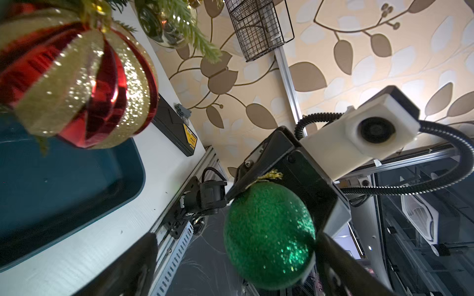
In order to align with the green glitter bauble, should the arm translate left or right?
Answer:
right
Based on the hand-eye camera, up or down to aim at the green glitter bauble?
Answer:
up
